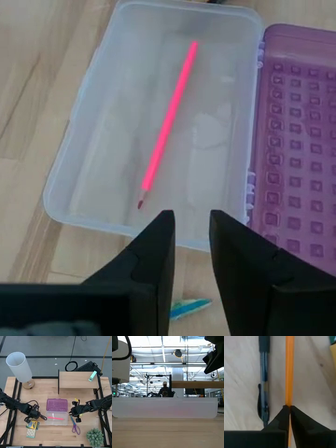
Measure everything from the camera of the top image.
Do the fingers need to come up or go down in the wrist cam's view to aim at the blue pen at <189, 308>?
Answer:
Down
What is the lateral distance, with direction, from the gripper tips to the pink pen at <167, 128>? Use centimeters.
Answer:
Left 0.6 cm
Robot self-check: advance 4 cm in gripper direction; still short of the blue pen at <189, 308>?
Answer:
Yes
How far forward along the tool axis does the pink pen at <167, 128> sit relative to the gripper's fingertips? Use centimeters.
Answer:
~15.7 cm
